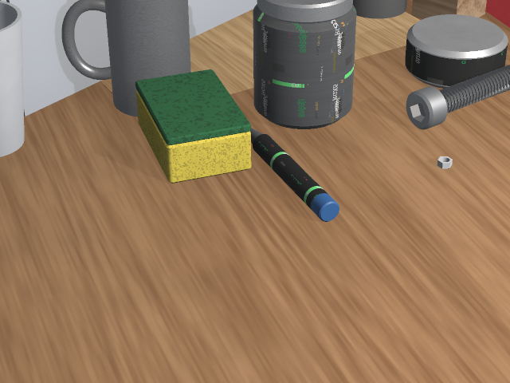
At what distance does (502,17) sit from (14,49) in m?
2.248

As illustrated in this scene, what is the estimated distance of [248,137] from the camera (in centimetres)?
78.5

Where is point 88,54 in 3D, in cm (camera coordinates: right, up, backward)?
(-13.9, 11.4, -90.2)

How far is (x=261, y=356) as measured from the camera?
2.056 ft

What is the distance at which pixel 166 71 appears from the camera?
33.49 inches

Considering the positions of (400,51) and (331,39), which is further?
(400,51)

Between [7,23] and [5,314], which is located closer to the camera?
[5,314]

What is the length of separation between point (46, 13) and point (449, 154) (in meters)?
0.332

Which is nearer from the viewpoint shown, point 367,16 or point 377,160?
point 377,160

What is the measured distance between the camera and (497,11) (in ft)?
9.275

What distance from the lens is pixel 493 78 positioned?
873mm

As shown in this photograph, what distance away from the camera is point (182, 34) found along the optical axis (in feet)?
2.779

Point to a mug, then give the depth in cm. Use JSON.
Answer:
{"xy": [134, 44], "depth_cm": 83.5}

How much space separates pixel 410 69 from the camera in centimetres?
92.3

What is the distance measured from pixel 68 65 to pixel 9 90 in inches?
4.09

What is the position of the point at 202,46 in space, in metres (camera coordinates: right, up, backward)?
(-0.048, 0.131, -0.982)

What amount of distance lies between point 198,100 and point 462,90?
21.2 cm

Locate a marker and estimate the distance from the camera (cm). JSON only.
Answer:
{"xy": [295, 176], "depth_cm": 76.5}

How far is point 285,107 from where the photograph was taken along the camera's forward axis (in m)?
0.838
